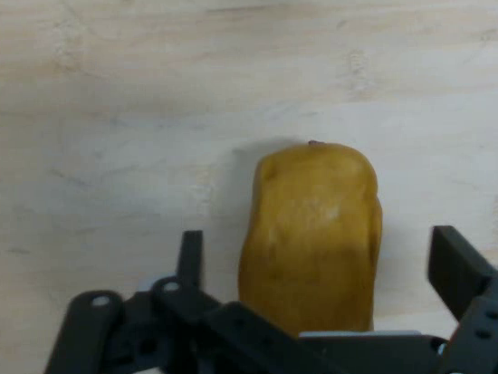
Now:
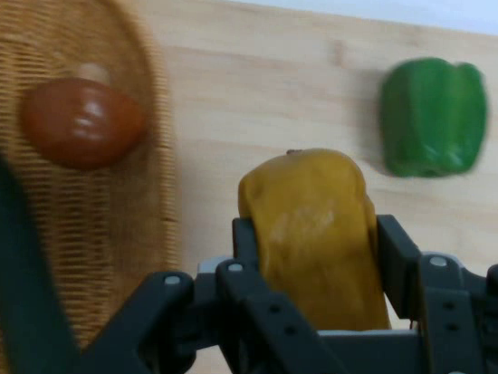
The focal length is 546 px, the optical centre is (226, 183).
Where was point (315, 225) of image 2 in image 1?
moved
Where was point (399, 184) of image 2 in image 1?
out of view
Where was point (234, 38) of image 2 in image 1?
out of view
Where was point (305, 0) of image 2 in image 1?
out of view
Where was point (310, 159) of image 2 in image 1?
moved
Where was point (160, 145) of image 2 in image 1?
out of view
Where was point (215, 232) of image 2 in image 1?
out of view
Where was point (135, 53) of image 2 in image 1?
out of view
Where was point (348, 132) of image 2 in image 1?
out of view
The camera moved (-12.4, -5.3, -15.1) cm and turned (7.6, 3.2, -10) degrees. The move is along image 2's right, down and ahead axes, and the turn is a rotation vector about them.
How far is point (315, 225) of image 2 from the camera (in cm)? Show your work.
Match in image 1: it moved, so can't triangulate
Depth: about 18.0 cm
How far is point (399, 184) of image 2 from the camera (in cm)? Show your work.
Match in image 1: out of view, so can't triangulate
Depth: about 41.9 cm
